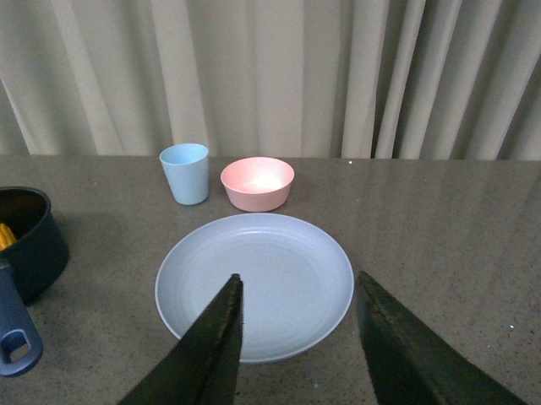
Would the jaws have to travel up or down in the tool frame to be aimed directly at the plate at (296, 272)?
Down
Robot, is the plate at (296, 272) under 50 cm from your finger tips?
Yes
